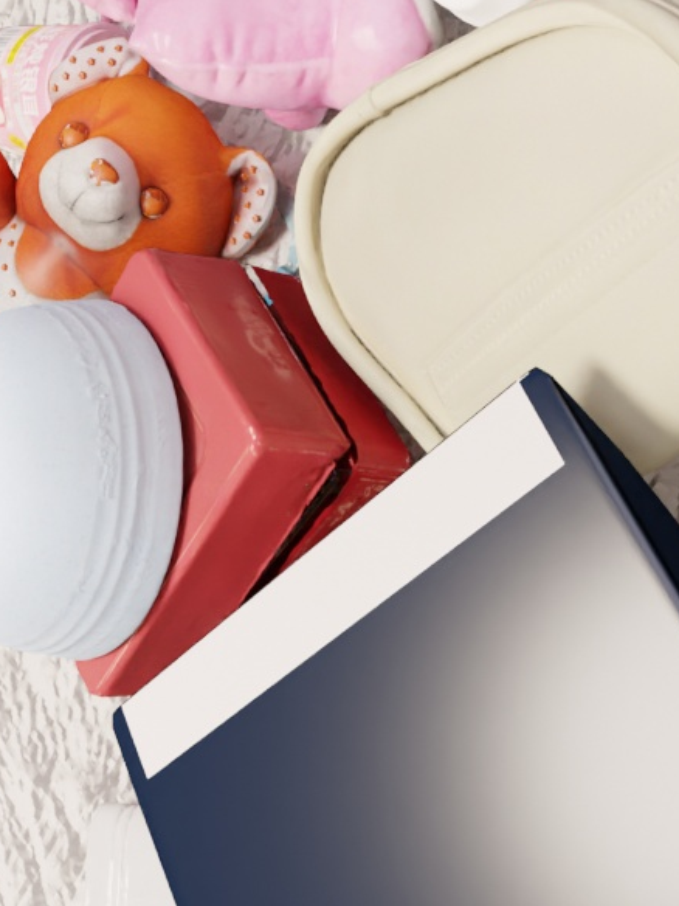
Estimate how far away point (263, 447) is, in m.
0.551
